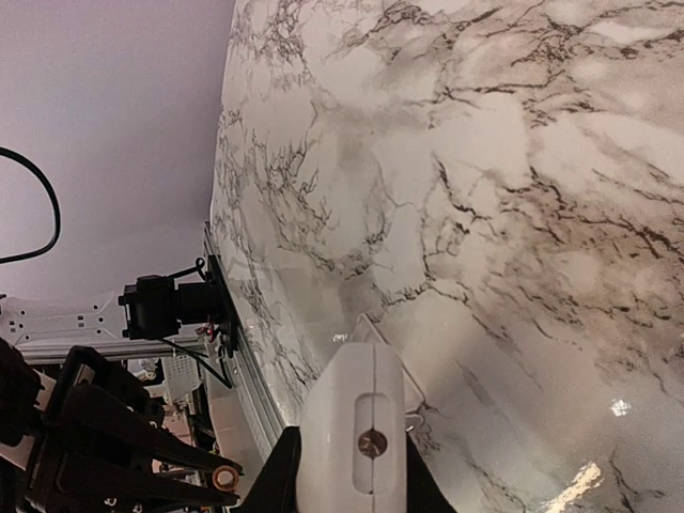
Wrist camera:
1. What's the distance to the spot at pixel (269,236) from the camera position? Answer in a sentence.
It's roughly 0.311 m from the lens.
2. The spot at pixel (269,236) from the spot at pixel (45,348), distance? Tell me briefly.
About 0.710 m.
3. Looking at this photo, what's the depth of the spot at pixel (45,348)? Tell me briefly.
Estimated at 0.632 m.
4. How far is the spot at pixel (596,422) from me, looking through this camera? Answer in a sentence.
It's about 0.073 m away.
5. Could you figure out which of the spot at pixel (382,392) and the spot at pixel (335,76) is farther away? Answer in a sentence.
I'd go with the spot at pixel (335,76).
